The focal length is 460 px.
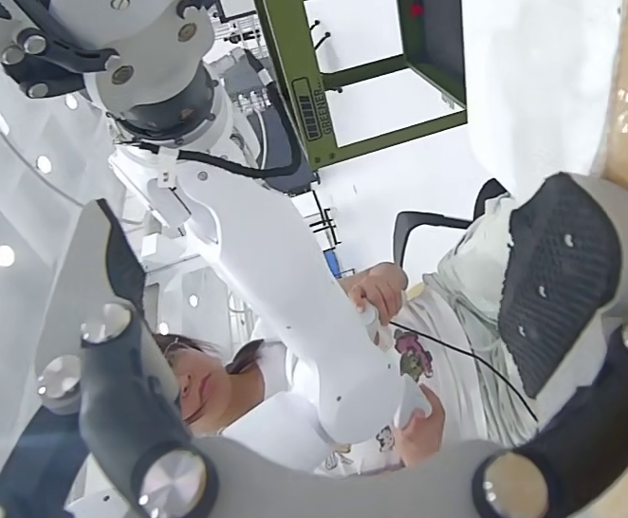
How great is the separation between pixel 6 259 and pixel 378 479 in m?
5.637

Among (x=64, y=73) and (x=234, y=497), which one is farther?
(x=64, y=73)

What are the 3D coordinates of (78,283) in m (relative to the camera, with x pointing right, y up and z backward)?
(-0.049, -0.005, -0.100)

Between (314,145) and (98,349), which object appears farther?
(314,145)

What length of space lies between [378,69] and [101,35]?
2.907ft

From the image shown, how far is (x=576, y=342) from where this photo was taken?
0.078 m

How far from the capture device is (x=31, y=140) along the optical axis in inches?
214.12

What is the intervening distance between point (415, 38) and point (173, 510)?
1.033 metres

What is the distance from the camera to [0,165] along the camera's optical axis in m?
4.961

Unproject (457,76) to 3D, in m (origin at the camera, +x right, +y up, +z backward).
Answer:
(0.278, 0.359, -0.838)

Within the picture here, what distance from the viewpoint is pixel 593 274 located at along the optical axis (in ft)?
0.250

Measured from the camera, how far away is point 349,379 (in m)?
0.488

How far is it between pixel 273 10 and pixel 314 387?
458 millimetres

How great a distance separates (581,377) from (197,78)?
0.799ft

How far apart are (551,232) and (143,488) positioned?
0.080 meters

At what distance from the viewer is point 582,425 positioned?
63 mm

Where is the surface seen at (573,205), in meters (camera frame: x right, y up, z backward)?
(0.050, 0.010, -0.083)

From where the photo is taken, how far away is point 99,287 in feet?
0.325

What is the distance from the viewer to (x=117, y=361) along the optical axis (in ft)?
0.272

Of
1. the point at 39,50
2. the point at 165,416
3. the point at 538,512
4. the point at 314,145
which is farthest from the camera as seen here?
the point at 314,145

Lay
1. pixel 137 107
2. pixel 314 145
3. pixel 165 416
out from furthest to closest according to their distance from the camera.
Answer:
pixel 314 145
pixel 137 107
pixel 165 416

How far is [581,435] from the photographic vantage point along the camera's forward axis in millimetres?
62
